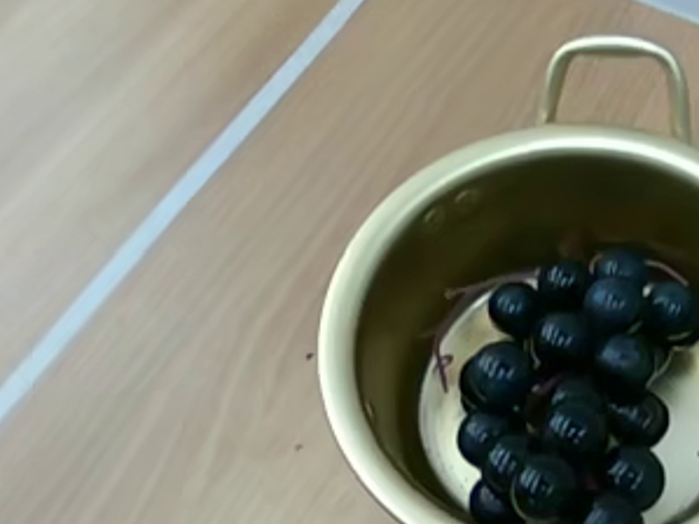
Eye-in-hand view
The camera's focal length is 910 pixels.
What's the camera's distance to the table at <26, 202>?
467 mm
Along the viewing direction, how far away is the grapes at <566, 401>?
269 mm
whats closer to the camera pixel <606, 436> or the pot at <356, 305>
pixel <606, 436>
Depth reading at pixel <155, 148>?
466 mm
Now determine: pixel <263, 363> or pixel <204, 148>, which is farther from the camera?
pixel <204, 148>
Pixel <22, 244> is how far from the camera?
454 mm
